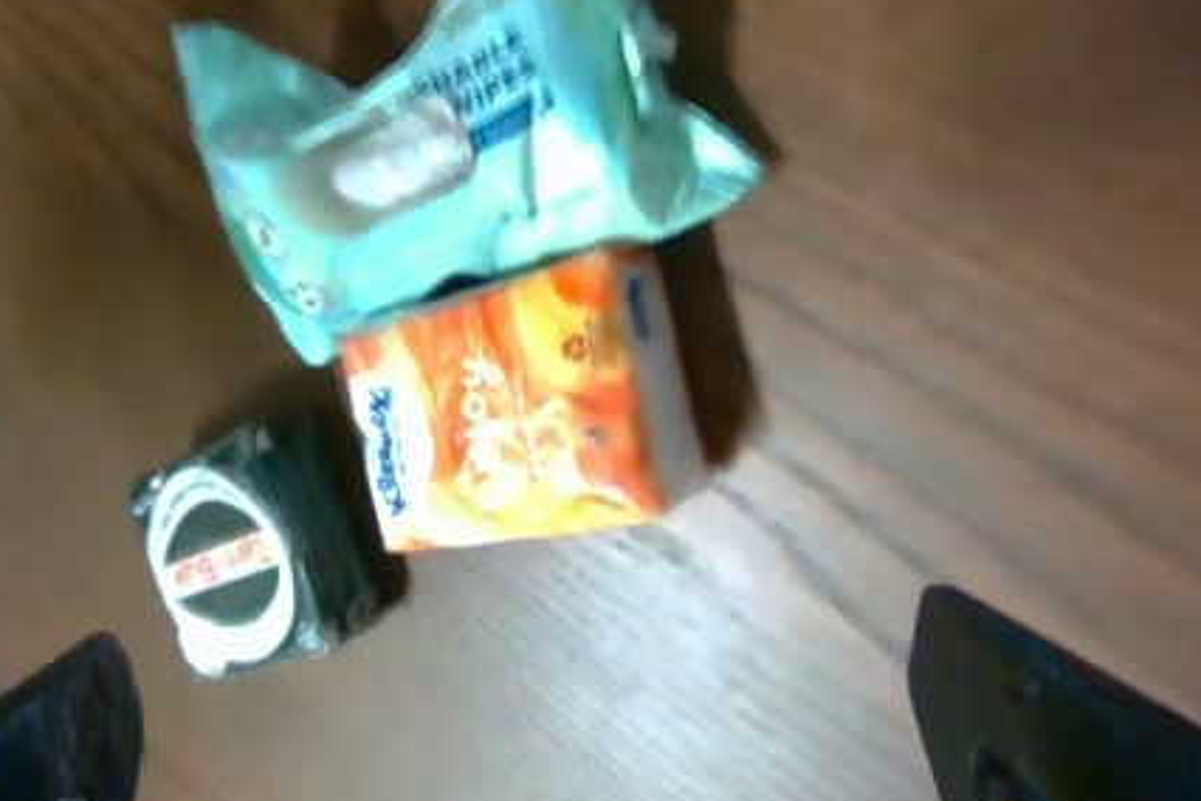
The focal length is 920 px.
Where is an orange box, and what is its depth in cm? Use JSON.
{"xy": [520, 427], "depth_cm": 18.5}
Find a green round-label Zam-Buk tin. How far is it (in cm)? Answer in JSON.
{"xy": [249, 568], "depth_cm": 24.6}
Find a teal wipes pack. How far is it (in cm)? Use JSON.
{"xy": [446, 133], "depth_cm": 18.1}
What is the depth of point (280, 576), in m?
0.240
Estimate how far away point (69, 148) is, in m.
0.299
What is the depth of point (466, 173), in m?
0.185
